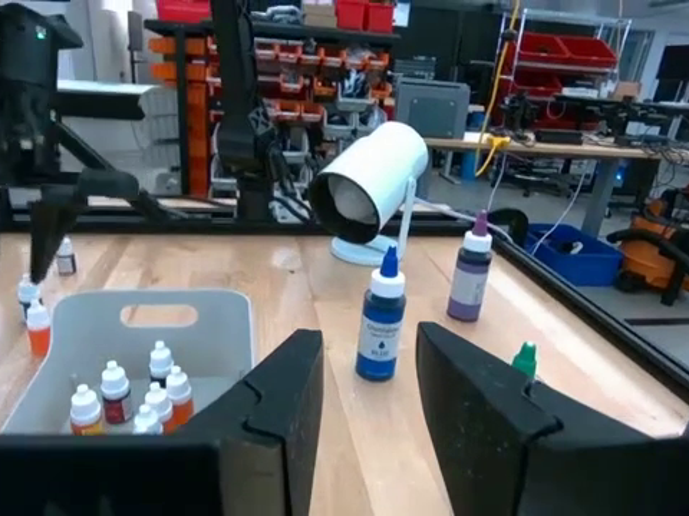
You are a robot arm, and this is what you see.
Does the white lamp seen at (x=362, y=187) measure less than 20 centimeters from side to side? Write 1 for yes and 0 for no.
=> 1
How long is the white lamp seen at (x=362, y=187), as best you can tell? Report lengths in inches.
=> 6.9 inches
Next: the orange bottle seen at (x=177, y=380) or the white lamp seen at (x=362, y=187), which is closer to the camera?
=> the orange bottle
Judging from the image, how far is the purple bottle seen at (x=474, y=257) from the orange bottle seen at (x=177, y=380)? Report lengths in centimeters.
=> 29.6 centimeters
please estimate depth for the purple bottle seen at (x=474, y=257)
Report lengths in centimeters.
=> 45.4 centimeters
